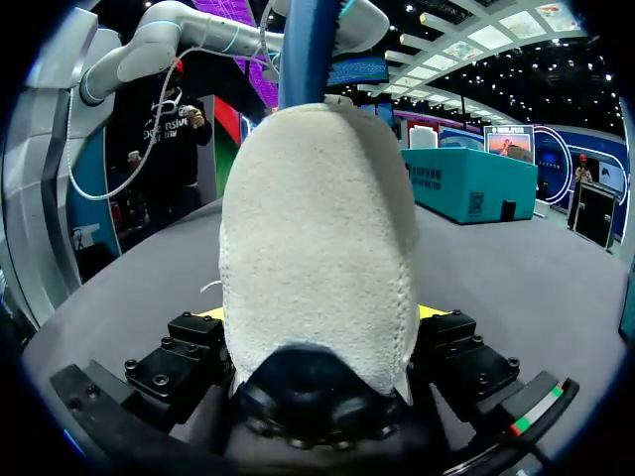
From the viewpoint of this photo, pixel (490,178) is 0.299 meters away.
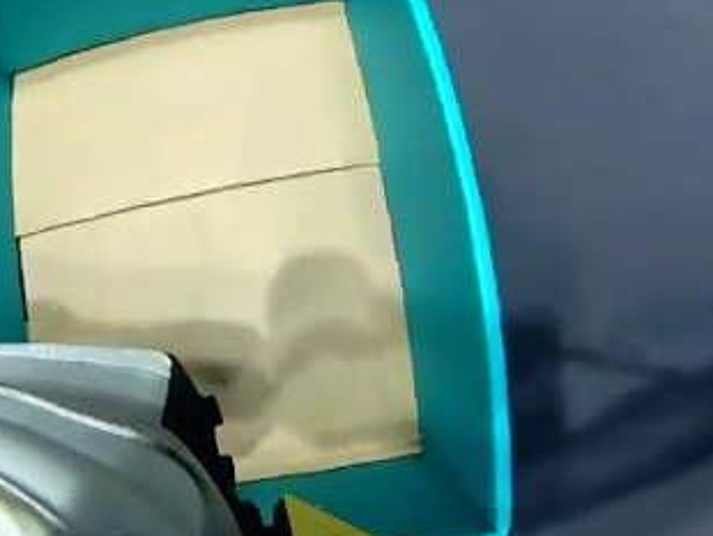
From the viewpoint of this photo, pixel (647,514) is 0.379 meters away.
